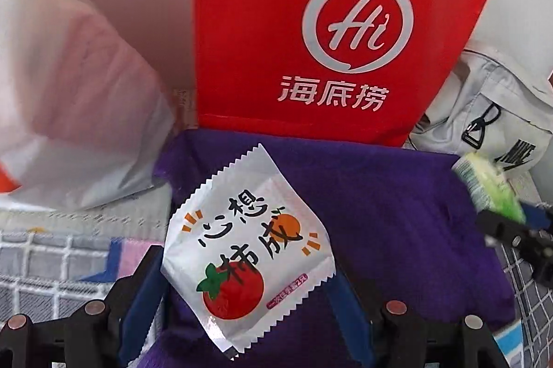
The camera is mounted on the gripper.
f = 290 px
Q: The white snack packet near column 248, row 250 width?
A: approx. 5.6 cm
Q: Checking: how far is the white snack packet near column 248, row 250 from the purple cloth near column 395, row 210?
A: approx. 22.7 cm
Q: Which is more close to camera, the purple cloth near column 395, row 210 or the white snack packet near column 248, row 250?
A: the white snack packet
